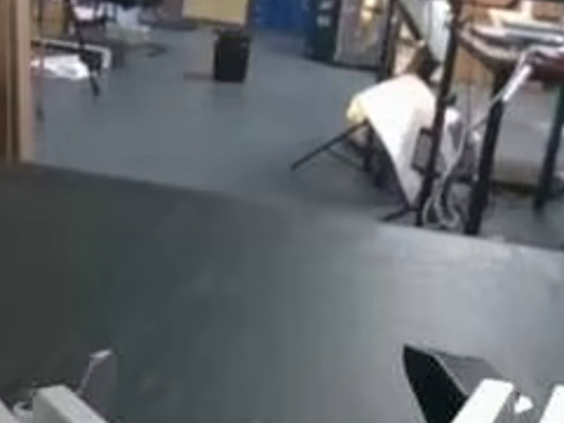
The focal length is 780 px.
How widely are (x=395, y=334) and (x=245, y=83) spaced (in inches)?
191.89

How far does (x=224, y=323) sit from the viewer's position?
467 millimetres

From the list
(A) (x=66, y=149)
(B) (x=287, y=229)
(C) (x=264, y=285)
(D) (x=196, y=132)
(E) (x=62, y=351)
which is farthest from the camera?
(D) (x=196, y=132)

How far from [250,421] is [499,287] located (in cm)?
25.3

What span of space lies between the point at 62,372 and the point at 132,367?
3.7cm

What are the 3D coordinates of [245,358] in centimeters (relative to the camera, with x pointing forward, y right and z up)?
(43.4, -2.1, -8.1)

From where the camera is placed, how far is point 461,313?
1.696 ft

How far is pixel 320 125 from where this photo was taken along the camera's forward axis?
4.37 metres

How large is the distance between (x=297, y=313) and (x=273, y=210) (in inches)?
6.72

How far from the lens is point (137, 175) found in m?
3.20

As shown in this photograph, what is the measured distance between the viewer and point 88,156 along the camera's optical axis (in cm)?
334.7

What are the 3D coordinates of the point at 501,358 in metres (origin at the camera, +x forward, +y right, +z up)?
(0.471, 0.129, -0.086)

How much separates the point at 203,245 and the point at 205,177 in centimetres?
272.0

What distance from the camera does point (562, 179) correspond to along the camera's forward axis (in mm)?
3680

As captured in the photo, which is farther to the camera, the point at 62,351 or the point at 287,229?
the point at 287,229

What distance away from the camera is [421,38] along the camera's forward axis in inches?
148.87

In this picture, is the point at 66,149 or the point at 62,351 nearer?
the point at 62,351

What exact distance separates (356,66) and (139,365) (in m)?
6.09

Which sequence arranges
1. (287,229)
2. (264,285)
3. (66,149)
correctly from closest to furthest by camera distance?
(264,285) < (287,229) < (66,149)

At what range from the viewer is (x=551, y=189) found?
3616 millimetres

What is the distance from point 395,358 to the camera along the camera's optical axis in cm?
45.5

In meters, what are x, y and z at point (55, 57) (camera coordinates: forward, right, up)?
(5.039, -1.520, 1.028)

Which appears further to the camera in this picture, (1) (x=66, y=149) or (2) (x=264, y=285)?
(1) (x=66, y=149)
